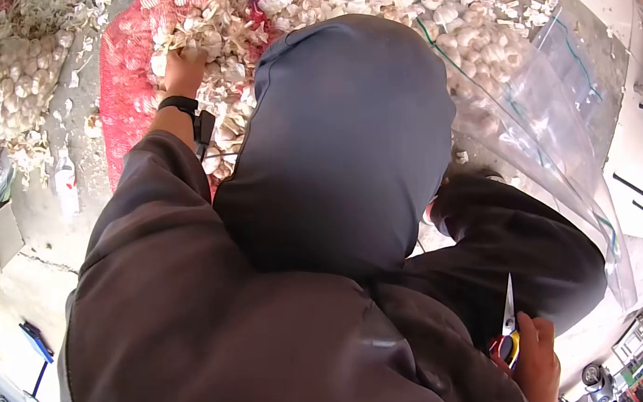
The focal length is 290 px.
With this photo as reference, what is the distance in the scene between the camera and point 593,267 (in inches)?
10.17

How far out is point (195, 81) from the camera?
0.425 metres

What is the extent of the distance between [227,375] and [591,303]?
47.7 cm

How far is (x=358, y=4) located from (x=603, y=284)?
0.667 meters

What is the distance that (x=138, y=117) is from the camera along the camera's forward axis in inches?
20.81

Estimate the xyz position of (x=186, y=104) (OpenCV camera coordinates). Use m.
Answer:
(-0.205, -0.145, 0.383)

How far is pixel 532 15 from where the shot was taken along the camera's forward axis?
49.9 cm

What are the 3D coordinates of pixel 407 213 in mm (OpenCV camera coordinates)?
(69, 10, 225)

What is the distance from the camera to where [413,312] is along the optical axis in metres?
0.229

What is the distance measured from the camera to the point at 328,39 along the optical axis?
17.2 cm

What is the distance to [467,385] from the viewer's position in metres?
0.180

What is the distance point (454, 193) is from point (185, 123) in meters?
0.592

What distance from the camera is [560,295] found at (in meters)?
0.273

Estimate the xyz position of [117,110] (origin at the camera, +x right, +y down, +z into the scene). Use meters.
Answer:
(-0.446, -0.201, 0.484)

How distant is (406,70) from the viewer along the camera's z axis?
163 mm
